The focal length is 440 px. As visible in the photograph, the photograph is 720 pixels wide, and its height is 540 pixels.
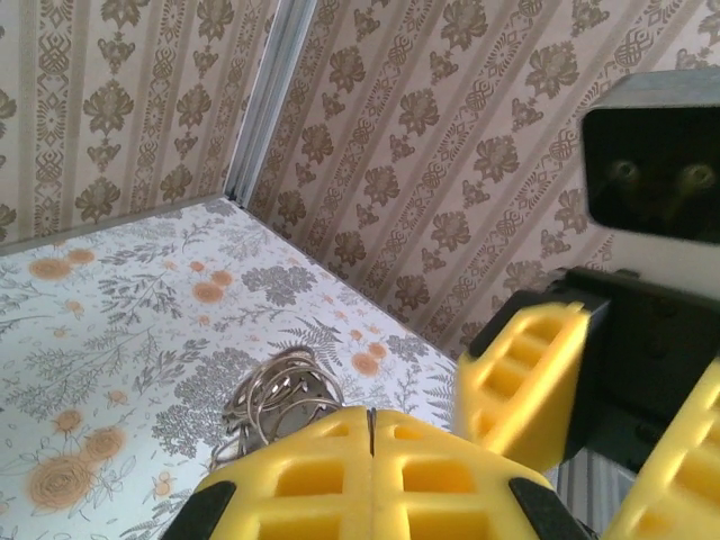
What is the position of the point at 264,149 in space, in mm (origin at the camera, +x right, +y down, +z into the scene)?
(-187, -230, 827)

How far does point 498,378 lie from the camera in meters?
0.127

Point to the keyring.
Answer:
(281, 388)

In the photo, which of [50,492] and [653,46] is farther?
[653,46]

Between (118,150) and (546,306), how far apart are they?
24.88 inches

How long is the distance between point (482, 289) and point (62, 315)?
58.6 centimetres

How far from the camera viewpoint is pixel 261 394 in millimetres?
500

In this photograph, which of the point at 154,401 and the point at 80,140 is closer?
the point at 154,401

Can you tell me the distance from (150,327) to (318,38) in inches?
20.58

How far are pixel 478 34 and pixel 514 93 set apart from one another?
98 mm

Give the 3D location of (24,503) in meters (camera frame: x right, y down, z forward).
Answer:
(-0.262, 0.179, 0.335)

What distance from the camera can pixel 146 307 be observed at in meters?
0.533

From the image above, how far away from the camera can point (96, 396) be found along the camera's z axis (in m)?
0.422

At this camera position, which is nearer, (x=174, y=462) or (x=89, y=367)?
(x=174, y=462)

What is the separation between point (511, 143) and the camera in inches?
25.18

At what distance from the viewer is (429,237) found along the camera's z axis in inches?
29.29

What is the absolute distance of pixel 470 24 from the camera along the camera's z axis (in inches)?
24.10

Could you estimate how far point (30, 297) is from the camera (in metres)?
0.476
